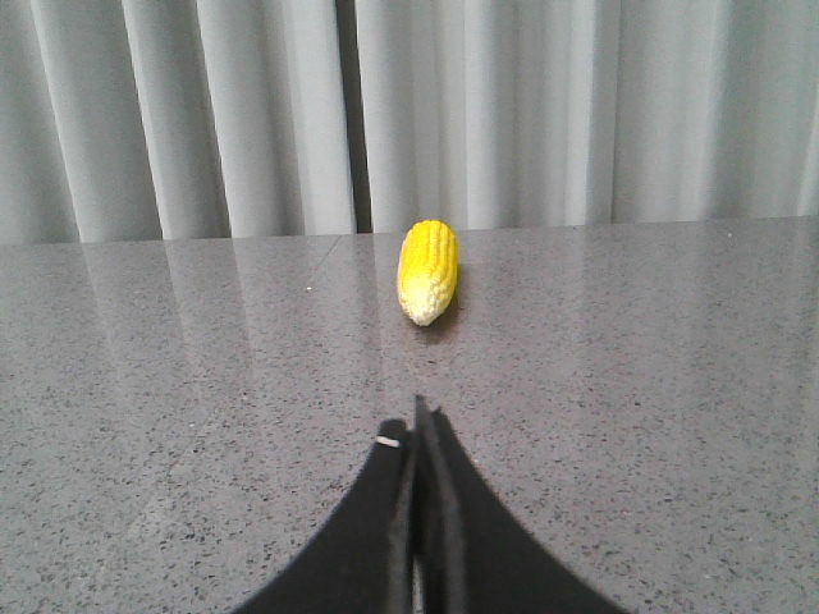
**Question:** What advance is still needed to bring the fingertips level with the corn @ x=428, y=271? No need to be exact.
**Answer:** approx. 0.34 m

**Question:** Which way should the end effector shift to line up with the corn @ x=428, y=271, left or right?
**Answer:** right

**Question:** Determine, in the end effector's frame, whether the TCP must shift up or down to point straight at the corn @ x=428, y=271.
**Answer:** down

